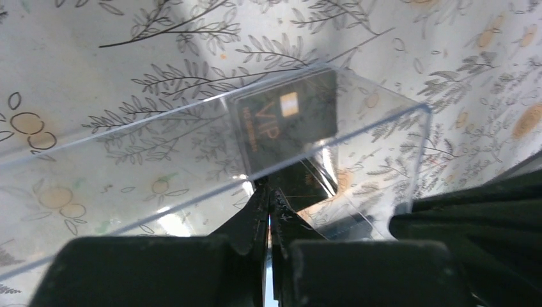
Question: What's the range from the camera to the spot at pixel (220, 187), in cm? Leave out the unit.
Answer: 15.5

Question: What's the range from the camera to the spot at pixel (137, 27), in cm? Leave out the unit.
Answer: 10.1

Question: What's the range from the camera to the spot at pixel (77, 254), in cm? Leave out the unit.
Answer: 3.3

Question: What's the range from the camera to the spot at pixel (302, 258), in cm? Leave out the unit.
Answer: 3.3

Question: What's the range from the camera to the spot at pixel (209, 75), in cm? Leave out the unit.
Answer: 12.1

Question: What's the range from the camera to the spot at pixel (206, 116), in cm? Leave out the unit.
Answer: 13.0

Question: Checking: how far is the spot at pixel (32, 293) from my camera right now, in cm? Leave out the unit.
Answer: 14.3

